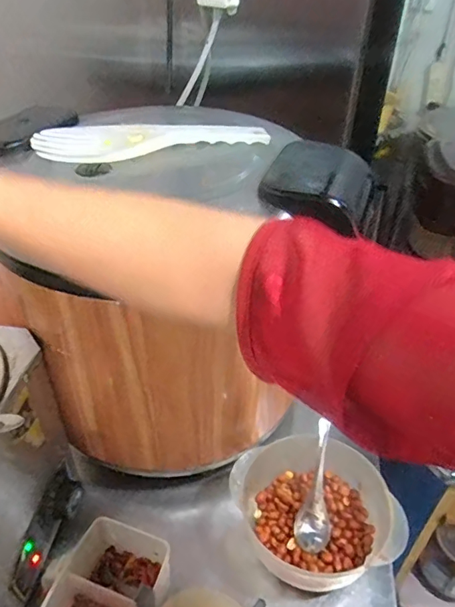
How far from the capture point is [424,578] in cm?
93.9

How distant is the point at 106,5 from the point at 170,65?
5.18 inches

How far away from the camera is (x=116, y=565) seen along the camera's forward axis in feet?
1.68

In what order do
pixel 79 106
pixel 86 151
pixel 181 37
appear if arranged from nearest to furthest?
pixel 86 151, pixel 181 37, pixel 79 106

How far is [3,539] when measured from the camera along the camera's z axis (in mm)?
559

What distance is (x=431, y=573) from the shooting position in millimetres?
929

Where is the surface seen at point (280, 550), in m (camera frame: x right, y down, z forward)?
(0.060, 0.280, 0.547)

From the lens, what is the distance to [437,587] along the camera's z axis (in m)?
0.93

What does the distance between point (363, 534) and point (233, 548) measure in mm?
151

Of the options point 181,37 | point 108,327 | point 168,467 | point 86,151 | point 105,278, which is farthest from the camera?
point 181,37

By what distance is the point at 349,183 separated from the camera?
0.53 meters

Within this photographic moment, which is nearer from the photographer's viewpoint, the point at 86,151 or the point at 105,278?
the point at 105,278

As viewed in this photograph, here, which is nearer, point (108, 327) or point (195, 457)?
point (108, 327)

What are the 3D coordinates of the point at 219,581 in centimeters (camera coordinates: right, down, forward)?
(-0.8, 30.6, 53.1)

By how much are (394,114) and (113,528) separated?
2.23m

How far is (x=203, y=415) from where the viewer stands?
530 millimetres

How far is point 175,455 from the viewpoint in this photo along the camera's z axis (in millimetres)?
556

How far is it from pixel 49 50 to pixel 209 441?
672 mm

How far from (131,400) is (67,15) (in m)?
0.63

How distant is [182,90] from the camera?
77.6 centimetres

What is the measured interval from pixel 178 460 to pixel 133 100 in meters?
0.60

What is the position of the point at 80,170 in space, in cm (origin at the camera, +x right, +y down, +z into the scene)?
(-14.6, -13.2, 47.9)

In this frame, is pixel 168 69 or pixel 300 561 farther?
pixel 168 69
